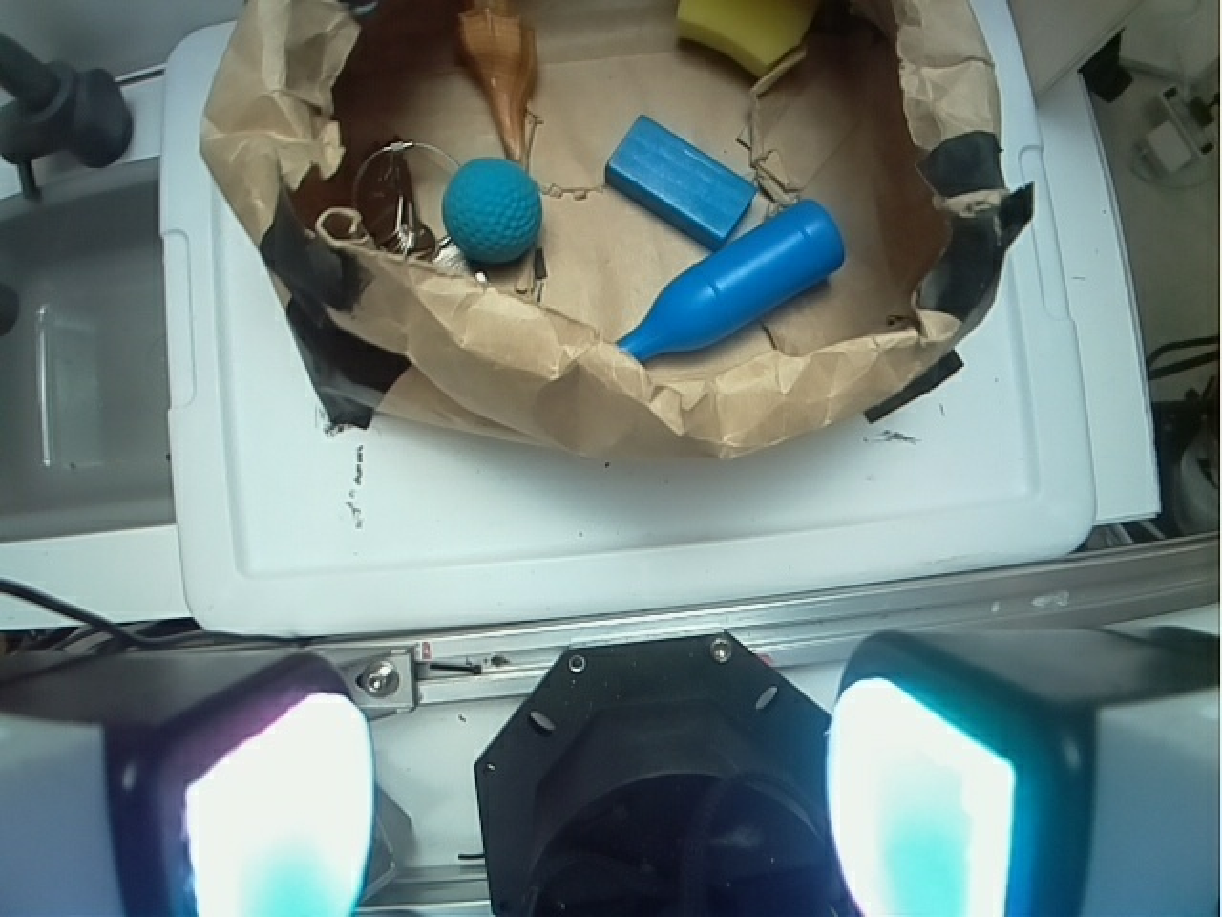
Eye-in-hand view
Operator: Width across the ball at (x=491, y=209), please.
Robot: The real width of the ball at (x=491, y=209) is roughly 4.1 centimeters.
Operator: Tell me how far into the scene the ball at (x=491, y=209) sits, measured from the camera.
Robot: The ball at (x=491, y=209) has a depth from the camera of 25.5 centimeters.
